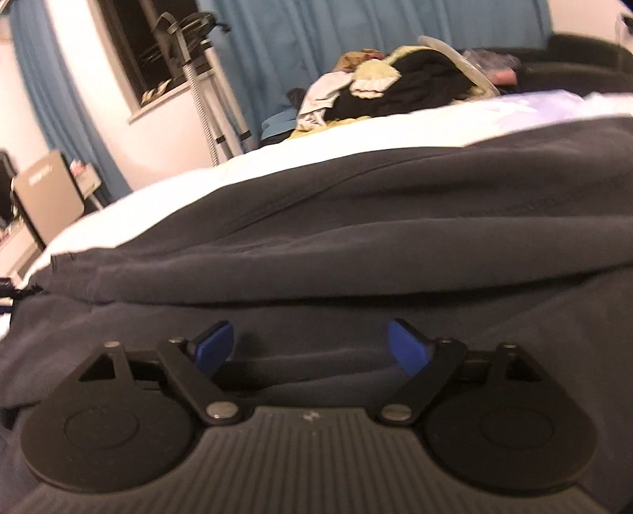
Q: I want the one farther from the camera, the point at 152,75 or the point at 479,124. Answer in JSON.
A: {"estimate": "point at 152,75"}
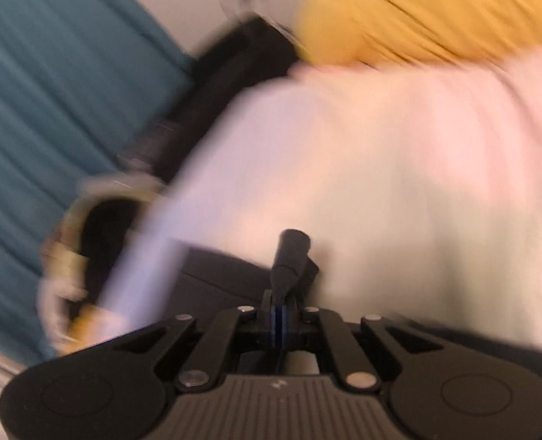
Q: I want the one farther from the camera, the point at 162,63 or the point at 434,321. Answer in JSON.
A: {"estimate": "point at 162,63"}
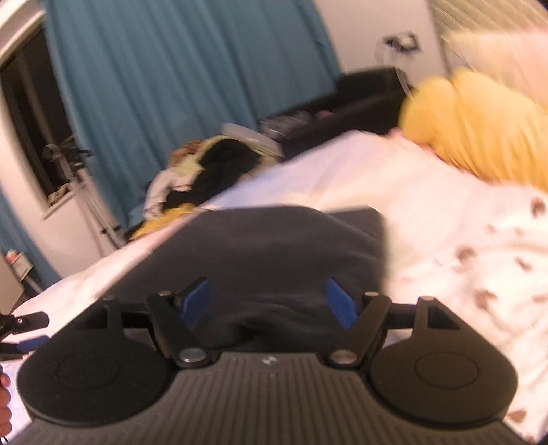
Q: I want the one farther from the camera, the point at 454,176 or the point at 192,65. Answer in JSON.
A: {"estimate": "point at 192,65"}
